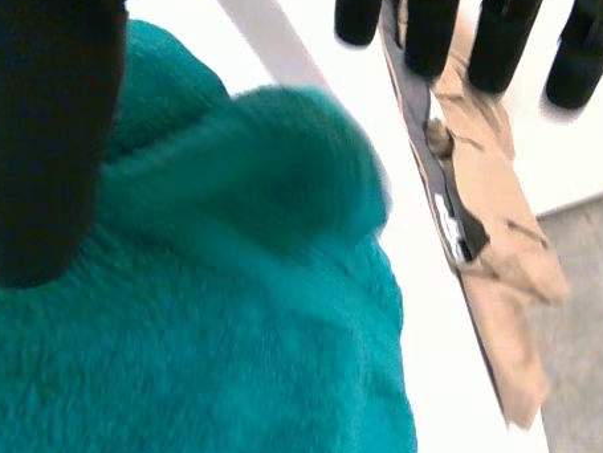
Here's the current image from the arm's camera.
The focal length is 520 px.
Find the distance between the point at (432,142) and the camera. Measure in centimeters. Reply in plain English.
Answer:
Approximately 52.9 centimetres.
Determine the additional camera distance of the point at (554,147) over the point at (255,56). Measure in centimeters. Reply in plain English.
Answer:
The point at (554,147) is 50.0 centimetres farther back.
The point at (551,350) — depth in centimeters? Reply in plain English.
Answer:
It's 70.3 centimetres away.
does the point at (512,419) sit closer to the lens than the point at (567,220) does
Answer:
Yes.
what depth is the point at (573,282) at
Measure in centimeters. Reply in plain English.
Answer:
Roughly 74.8 centimetres.
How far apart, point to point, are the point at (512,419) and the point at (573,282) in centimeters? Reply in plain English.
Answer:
About 38.4 centimetres apart.
